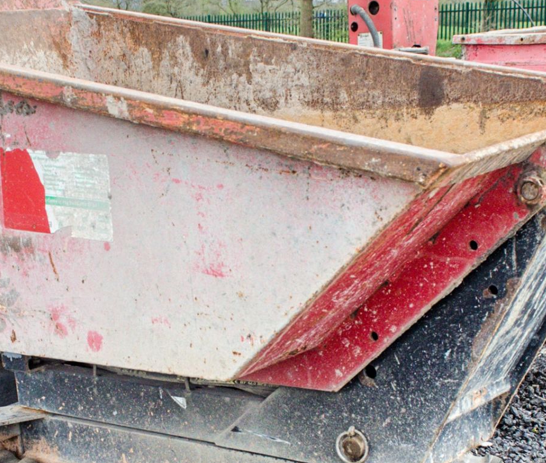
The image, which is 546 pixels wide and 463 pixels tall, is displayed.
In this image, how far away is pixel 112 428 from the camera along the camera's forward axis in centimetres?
301

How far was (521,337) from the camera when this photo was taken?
9.20 ft

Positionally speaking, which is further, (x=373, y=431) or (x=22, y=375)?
(x=22, y=375)

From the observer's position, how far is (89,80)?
13.7 feet

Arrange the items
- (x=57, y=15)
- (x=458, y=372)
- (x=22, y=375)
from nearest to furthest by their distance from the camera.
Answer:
1. (x=458, y=372)
2. (x=22, y=375)
3. (x=57, y=15)

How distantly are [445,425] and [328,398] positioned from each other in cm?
30

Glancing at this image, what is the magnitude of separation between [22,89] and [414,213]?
1.03m

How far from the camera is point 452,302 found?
2469 mm

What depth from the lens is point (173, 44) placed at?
3.90m

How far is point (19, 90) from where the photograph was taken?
2.50 m

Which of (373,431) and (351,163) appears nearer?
(351,163)

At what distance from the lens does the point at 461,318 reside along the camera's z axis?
96.9 inches

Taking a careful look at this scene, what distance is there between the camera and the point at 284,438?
2.73 meters

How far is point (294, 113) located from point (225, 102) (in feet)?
1.07

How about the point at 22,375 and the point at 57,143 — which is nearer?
the point at 57,143

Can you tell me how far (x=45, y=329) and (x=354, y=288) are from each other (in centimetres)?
91

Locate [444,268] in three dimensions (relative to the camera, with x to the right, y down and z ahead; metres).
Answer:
(0.38, 0.08, 2.34)

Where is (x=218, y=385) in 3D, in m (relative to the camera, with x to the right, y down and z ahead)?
(-0.15, 0.43, 2.85)

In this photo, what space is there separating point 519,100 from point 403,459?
116 cm

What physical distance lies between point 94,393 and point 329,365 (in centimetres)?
85

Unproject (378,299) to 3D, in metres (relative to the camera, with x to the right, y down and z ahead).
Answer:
(0.24, 0.16, 2.44)

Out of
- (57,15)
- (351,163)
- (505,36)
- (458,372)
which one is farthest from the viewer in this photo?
(505,36)

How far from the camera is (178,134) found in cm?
230
